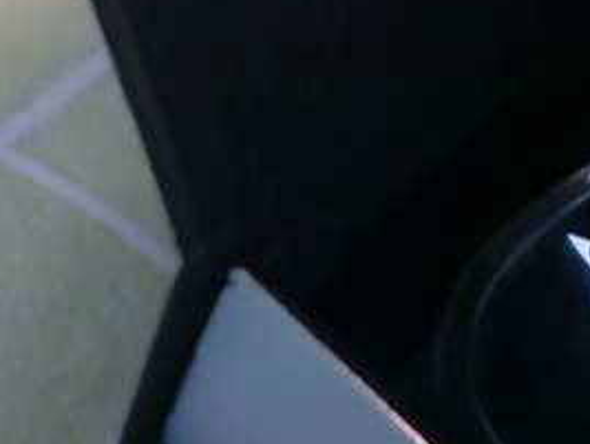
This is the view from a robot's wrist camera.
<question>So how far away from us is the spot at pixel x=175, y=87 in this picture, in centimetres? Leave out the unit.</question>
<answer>11.8</answer>
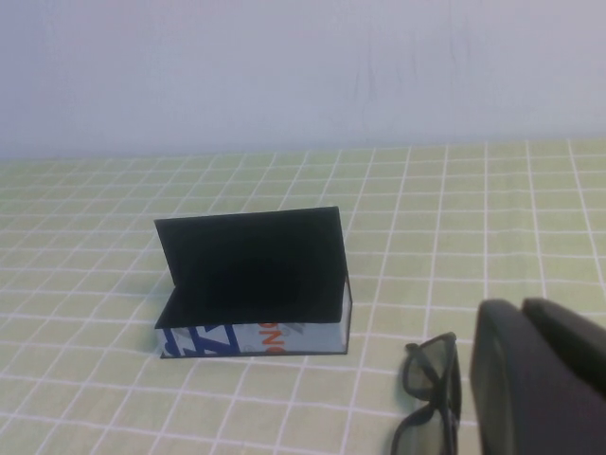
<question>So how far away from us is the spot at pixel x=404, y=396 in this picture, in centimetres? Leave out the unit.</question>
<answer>44.0</answer>
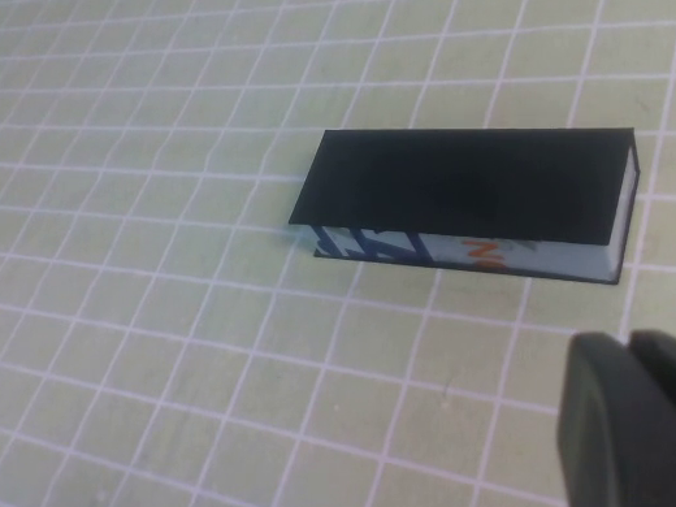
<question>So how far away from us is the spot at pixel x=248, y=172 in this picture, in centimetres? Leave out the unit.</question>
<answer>52.3</answer>
